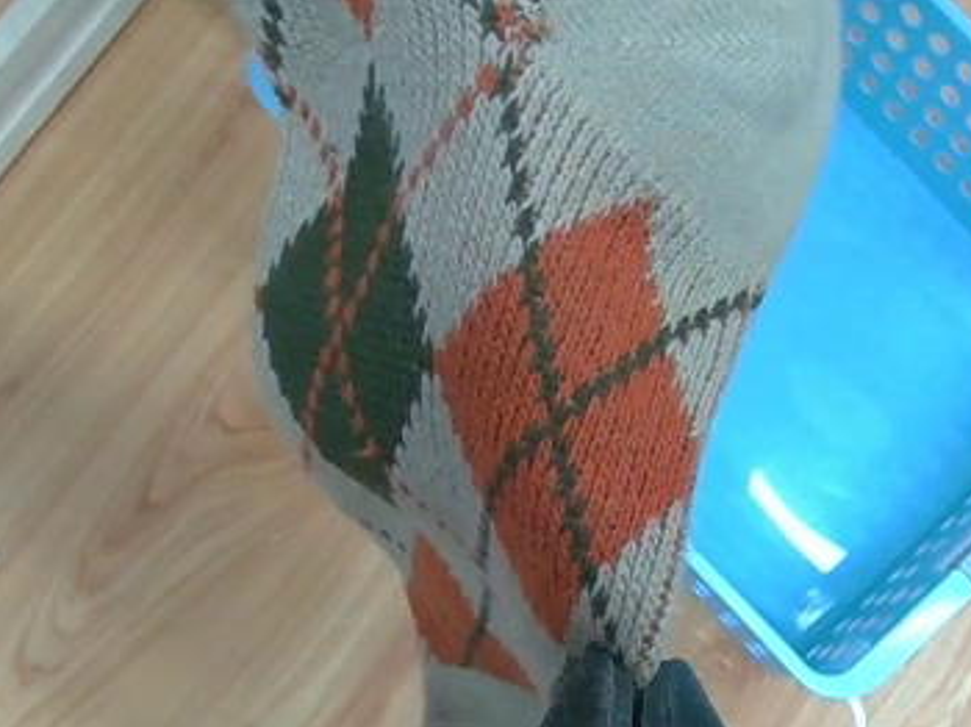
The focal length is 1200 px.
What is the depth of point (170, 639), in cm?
44.1
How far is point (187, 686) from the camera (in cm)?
43.9
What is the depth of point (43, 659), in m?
0.434
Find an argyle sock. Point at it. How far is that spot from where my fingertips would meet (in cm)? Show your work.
Where the fingertips would meet: at (645, 670), depth ≈ 14.9 cm
Argyle sock: at (536, 9), depth ≈ 13.0 cm
Ahead = object depth - fingertip depth = 13.0 - 14.9 = -1.9 cm
Right of the fingertips ≈ -1.2 cm
Down from the fingertips ≈ -7.4 cm
Total distance = √(ahead² + right² + down²) = √((-1.9)² + (-1.2)² + (-7.4)²) = 7.7 cm
